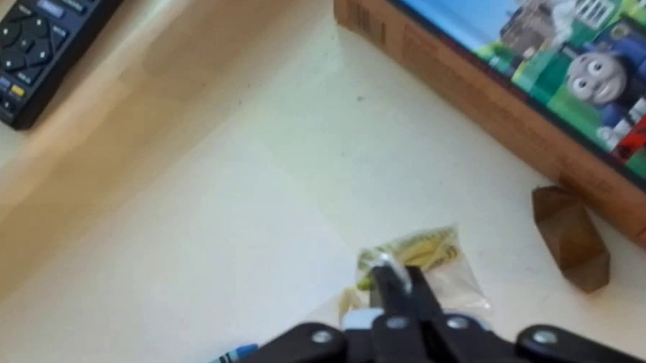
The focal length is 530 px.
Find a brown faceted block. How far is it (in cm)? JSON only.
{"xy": [571, 239], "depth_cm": 29.0}
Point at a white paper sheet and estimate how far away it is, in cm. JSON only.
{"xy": [150, 271], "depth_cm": 34.4}
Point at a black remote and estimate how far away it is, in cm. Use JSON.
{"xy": [27, 52], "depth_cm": 28.1}
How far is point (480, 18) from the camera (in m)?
0.278
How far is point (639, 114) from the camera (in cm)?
25.8
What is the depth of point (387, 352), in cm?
11.3
